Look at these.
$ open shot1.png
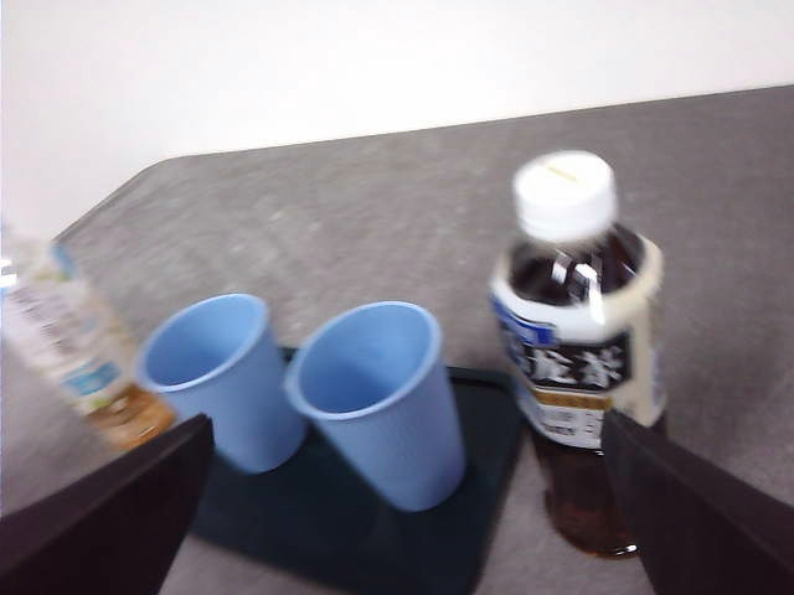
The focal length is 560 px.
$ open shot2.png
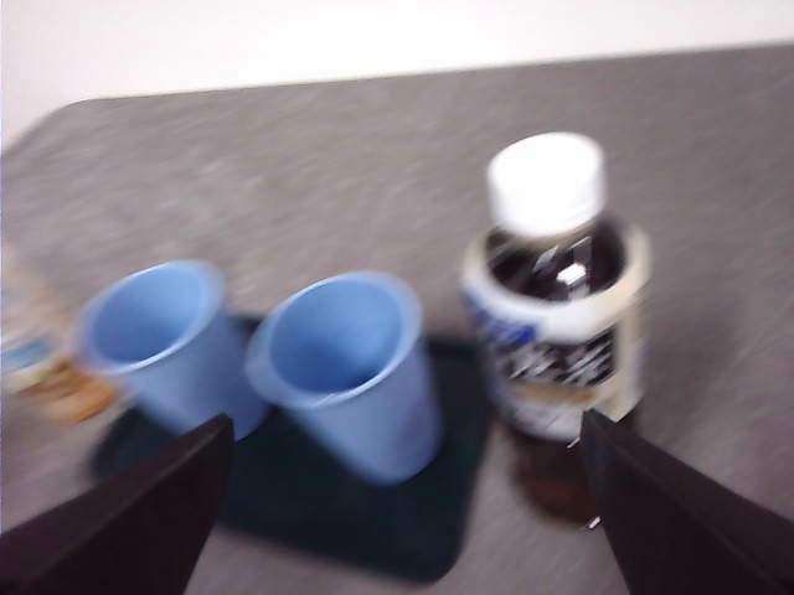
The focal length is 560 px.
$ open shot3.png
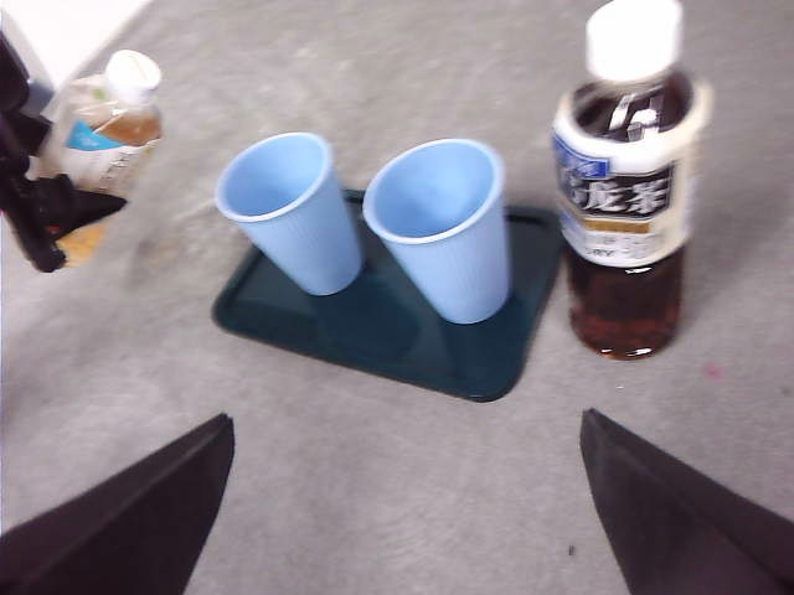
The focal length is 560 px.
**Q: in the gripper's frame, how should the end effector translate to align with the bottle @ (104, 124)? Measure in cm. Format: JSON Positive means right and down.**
{"right_cm": -20.3, "down_cm": -4.3}

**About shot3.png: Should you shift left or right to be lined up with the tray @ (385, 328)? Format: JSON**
{"result": "left"}

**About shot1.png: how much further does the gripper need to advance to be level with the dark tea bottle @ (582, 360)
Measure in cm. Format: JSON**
{"result_cm": 6.8}

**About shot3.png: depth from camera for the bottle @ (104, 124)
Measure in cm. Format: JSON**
{"result_cm": 37.8}

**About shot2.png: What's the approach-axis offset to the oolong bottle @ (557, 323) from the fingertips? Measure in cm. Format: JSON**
{"result_cm": 5.9}

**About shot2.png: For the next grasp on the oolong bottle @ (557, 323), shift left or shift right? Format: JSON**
{"result": "right"}

